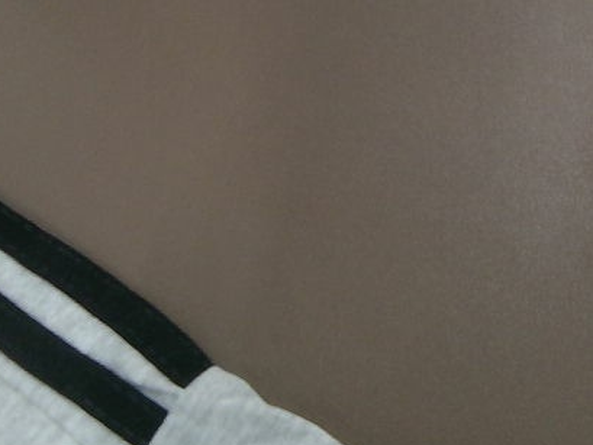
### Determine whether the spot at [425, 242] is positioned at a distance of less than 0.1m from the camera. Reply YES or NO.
NO

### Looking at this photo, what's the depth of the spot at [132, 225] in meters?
0.203m

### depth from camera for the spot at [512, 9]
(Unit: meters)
0.209m

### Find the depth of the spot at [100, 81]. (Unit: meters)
0.219m

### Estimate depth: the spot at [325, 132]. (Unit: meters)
0.204m

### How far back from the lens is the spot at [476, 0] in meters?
0.211m

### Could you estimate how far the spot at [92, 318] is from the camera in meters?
0.195m

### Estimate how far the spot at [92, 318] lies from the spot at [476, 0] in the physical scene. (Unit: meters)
0.153m

